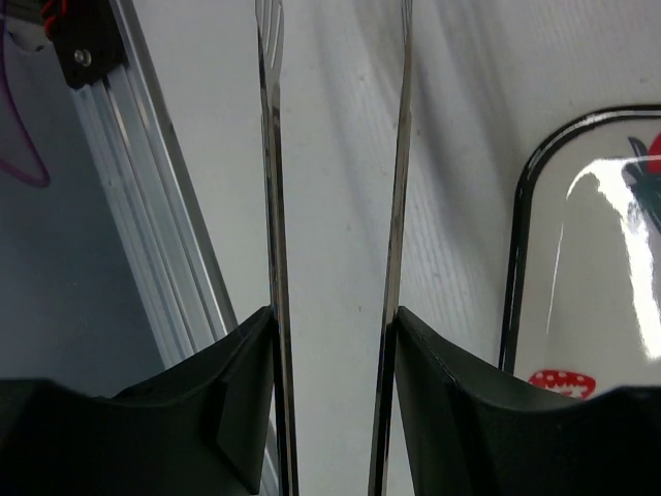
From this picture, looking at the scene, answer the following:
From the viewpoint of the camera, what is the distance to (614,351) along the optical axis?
218mm

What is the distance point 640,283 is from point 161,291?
355 millimetres

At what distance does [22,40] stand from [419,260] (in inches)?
16.33

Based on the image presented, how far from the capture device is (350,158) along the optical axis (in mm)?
265

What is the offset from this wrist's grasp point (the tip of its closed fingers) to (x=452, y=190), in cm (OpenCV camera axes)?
(6.9, -5.6, 9.1)

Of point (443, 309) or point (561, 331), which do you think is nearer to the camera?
point (561, 331)

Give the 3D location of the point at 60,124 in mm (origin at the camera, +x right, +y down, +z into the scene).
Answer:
(-265, -123, 381)

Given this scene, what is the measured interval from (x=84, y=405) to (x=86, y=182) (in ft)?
1.371

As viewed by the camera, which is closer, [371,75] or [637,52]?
[637,52]

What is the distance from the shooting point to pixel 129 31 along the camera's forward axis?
12.63 inches

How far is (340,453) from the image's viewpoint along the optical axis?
316mm

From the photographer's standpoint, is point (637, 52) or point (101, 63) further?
point (101, 63)

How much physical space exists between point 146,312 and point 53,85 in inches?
8.96

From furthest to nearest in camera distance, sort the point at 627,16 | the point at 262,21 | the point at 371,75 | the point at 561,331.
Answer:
the point at 262,21
the point at 371,75
the point at 561,331
the point at 627,16

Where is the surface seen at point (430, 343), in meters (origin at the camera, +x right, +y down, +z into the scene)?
(0.024, 0.024, 0.108)

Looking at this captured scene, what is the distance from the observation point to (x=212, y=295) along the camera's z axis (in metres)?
0.342

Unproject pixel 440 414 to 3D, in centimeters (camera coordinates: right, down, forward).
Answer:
(2.1, 3.4, 8.5)

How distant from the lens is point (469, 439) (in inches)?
2.65

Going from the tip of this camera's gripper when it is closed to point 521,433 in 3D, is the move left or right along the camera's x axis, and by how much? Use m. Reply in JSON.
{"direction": "right", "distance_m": 0.024}

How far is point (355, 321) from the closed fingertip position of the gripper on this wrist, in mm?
142

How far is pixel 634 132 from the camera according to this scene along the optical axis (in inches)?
7.59

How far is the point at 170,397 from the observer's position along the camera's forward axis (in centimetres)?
6.8

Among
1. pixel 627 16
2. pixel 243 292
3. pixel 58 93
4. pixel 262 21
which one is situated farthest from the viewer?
pixel 58 93

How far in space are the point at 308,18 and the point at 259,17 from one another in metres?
0.036

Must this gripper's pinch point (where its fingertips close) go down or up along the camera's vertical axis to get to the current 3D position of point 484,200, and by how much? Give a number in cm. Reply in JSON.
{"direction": "up", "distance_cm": 4.9}

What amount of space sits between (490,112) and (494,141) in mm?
16

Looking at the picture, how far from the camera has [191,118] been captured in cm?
31.6
